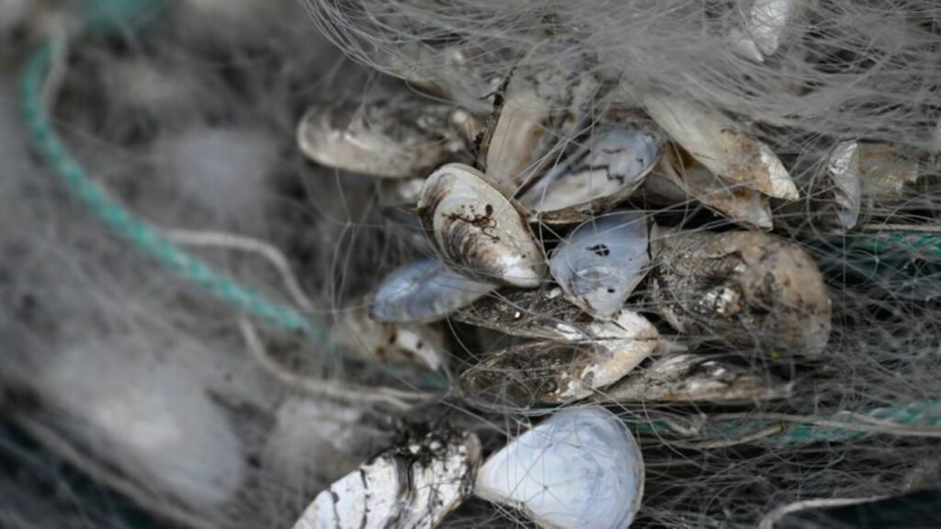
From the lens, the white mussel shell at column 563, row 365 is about 18.1 cm away.
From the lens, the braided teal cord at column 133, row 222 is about 24.0 cm away.
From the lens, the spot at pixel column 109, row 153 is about 25.2 cm away.
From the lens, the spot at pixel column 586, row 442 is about 18.3 cm away.
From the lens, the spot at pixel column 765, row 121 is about 18.7 cm away.
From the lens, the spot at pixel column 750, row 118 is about 18.7 cm away.
